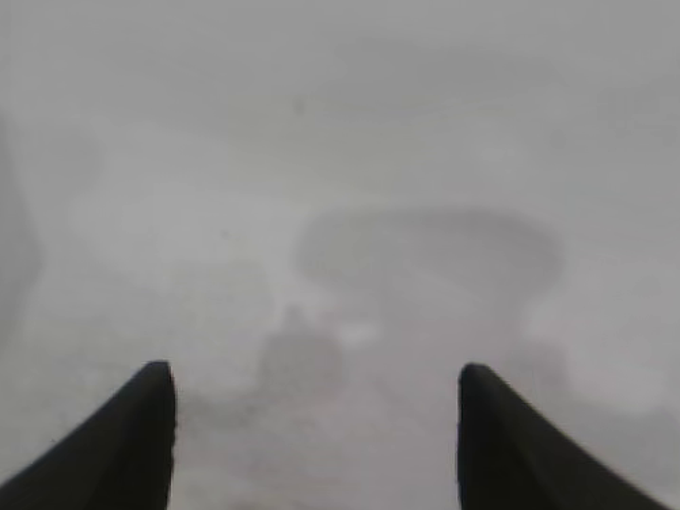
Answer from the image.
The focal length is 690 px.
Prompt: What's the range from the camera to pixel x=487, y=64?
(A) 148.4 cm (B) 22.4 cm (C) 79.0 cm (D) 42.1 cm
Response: (B) 22.4 cm

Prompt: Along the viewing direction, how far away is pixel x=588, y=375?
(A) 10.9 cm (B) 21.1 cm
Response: (B) 21.1 cm

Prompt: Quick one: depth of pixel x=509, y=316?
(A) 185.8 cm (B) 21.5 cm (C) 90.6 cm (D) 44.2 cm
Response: (B) 21.5 cm

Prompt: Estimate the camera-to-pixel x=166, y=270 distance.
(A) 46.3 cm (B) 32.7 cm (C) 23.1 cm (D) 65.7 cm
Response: (C) 23.1 cm

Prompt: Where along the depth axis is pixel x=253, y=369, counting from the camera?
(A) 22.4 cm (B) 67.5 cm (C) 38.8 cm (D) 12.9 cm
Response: (A) 22.4 cm

